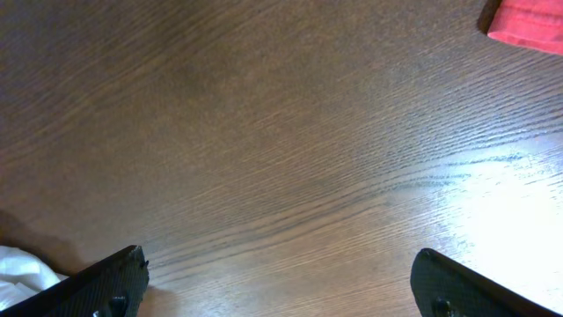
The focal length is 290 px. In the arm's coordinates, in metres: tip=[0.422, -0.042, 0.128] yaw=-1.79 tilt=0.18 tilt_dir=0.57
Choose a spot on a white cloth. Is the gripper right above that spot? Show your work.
White cloth: pixel (28, 276)
Where the gripper would land: (302, 151)
Offset right in the picture ≈ -0.286 m
Offset up in the picture ≈ -0.150 m
Picture right, in the arm's axes = (cos(yaw), sin(yaw)) = (cos(-1.79), sin(-1.79)) = (-0.217, -0.976)
Picture up, in the arm's axes = (-sin(yaw), cos(yaw)) = (0.976, -0.217)
Move = offset right * picture right + offset up * picture up = -0.286 * (-0.217, -0.976) + (-0.150) * (0.976, -0.217) = (-0.084, 0.312) m
New position = tip + move = (0.422, -0.042) + (-0.084, 0.312) = (0.338, 0.270) m
Distance to move = sqrt((-0.084)^2 + 0.312^2) = 0.323 m
Lined up (within 0.02 m)? 0.323 >= 0.02, so no
